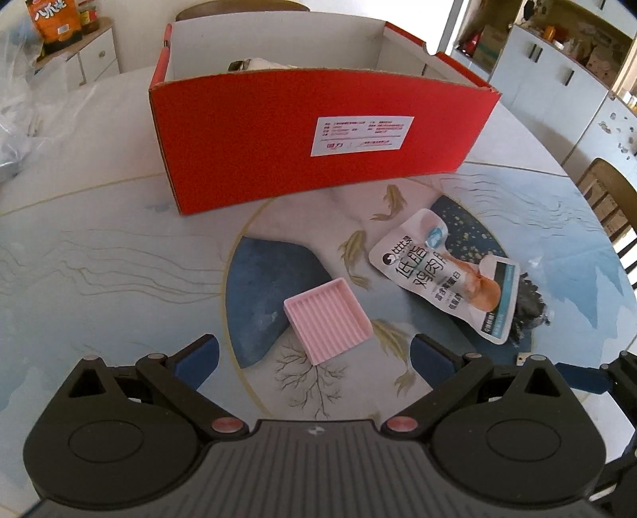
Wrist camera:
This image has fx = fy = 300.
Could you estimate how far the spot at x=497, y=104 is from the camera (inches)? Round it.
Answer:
18 in
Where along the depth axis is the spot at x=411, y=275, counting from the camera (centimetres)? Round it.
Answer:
20 cm
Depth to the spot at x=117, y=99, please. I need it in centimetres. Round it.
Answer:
31 cm
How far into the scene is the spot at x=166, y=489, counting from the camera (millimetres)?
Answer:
37 mm
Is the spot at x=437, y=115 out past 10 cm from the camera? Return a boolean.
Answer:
true
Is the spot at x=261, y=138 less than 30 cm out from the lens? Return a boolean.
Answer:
true
